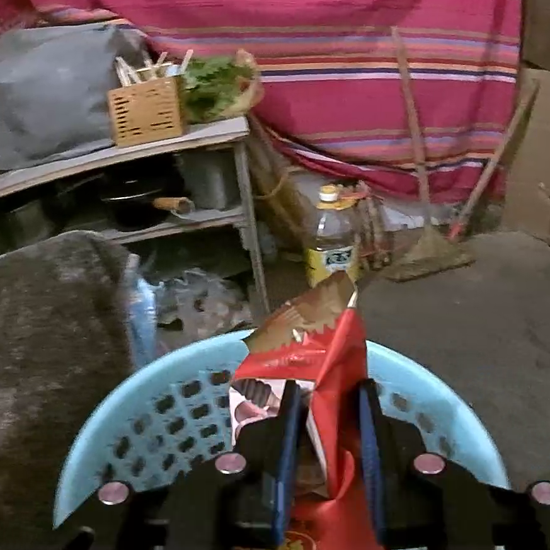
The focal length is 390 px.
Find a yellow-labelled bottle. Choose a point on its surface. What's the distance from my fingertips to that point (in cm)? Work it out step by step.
Where the fingertips would meet: pixel (330, 396), depth ≈ 12.9 cm
Yellow-labelled bottle: pixel (331, 252), depth ≈ 106.0 cm
Forward = object depth - fingertip depth = 106.0 - 12.9 = 93.1 cm
Right of the fingertips ≈ 0.9 cm
Down from the fingertips ≈ -13.8 cm
Total distance = √(forward² + right² + down²) = √(93.1² + 0.9² + (-13.8)²) = 94.1 cm
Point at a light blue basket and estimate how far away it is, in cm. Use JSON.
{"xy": [162, 422], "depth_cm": 24.8}
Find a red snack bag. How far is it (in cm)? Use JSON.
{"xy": [313, 343], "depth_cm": 12.4}
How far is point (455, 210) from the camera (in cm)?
137.1
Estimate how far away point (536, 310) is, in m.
1.081
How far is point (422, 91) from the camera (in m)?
1.127
